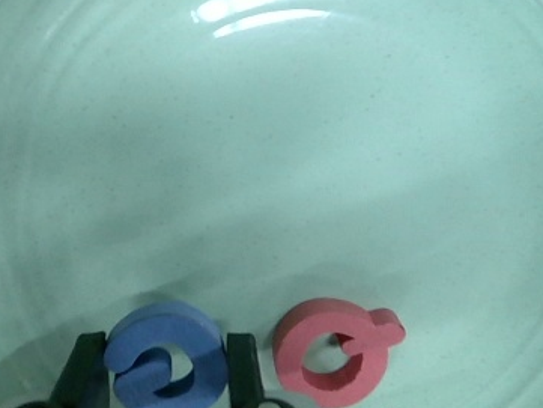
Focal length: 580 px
How far does the camera sit from pixel (384,325)?
A: 10.8 in
B: 6.8 in
B
Is pixel (21,319) or pixel (521,401) the nearer one?
A: pixel (521,401)
B: pixel (21,319)
B
distance from pixel (351,53) to pixel (339,228)?
A: 0.5 in
B: 1.9 in
C: 1.0 in
D: 0.3 in
B
